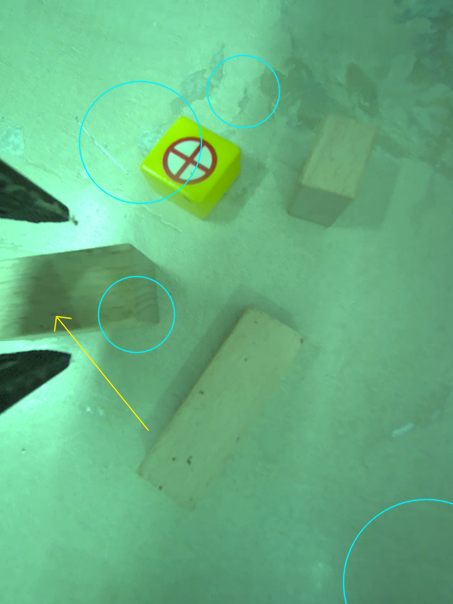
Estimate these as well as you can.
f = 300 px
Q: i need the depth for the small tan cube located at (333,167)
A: roughly 105 millimeters
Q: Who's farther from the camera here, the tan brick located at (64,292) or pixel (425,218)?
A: pixel (425,218)
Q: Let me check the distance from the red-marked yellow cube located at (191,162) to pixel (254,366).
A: roughly 84 millimeters
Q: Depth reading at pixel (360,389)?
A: roughly 127 millimeters
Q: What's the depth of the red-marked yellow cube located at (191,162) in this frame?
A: roughly 118 millimeters
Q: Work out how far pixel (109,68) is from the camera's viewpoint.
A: roughly 145 millimeters
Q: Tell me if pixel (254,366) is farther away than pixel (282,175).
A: nope
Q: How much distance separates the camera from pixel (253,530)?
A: roughly 123 millimeters
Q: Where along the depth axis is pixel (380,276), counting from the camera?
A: roughly 131 millimeters
